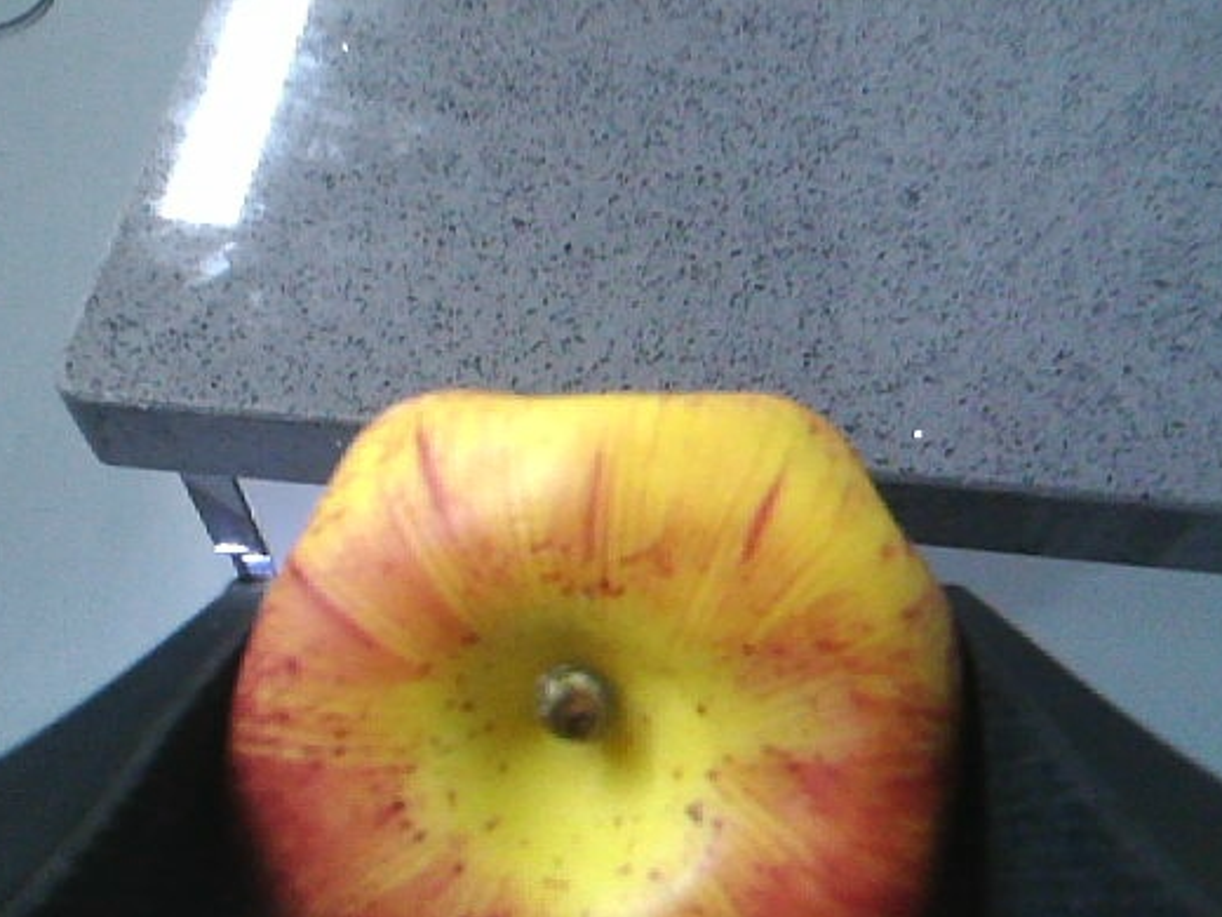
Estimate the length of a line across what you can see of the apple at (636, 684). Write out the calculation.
Real size ≈ 5.8 cm
Endpoints: (238, 684), (957, 684)
Size in pixels = 957 - 238 = 719 px
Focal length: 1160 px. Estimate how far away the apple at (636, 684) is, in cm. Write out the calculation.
Distance from the camera = focal length × real size / size in pixels = 1160 × 5.8 / 719 = 9.4 cm
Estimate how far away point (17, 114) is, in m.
1.584
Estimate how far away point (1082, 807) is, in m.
0.075
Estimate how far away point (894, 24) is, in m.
0.454
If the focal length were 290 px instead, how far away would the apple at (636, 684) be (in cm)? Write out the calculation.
Distance from the camera = focal length × real size / size in pixels = 290 × 5.8 / 719 = 2.3 cm
